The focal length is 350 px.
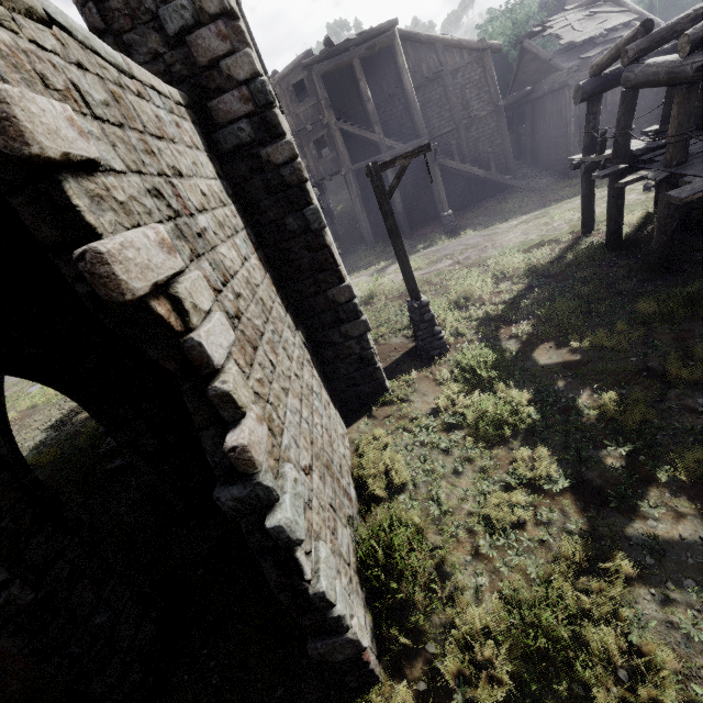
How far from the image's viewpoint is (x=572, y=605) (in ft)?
14.1

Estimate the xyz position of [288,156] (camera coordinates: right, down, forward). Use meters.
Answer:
(-1.14, -3.51, 6.33)

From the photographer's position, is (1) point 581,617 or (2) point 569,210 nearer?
(1) point 581,617

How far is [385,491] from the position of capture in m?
6.24

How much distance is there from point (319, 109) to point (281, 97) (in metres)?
2.10

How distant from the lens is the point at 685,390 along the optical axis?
20.9 feet

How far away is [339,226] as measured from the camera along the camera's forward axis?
2942cm

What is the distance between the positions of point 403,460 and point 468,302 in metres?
7.38

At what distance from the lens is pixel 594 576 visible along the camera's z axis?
15.1 ft

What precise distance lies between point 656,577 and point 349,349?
6.07 meters

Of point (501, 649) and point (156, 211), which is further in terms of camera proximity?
point (501, 649)

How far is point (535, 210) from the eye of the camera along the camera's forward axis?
18.2 m

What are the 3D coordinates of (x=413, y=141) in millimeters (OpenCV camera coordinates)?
(3578, -12128, 20266)

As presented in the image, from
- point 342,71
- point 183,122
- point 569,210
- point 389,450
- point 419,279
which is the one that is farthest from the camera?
point 342,71

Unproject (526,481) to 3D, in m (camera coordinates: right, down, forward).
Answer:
(3.02, 2.24, 6.06)

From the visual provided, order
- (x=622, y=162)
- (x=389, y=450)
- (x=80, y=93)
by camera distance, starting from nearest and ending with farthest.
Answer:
1. (x=80, y=93)
2. (x=389, y=450)
3. (x=622, y=162)

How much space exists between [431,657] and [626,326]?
7959 millimetres

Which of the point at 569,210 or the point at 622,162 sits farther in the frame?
the point at 569,210

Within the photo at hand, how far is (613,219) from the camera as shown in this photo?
37.2 feet

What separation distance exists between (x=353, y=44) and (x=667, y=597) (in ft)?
77.9

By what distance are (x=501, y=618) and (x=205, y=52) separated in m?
9.23

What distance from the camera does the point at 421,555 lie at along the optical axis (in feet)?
16.4

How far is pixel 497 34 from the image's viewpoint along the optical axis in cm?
2664
